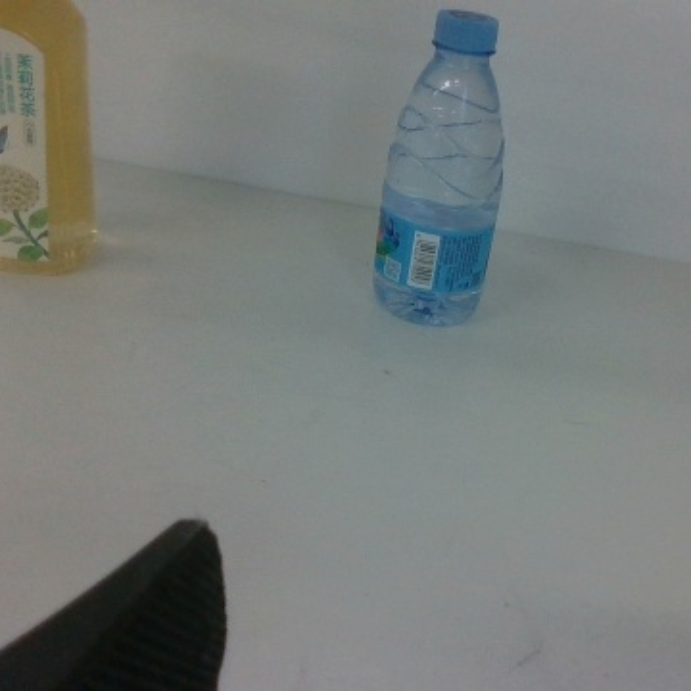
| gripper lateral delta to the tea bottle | 21.5 centimeters to the left |
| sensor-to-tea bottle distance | 43.3 centimeters |
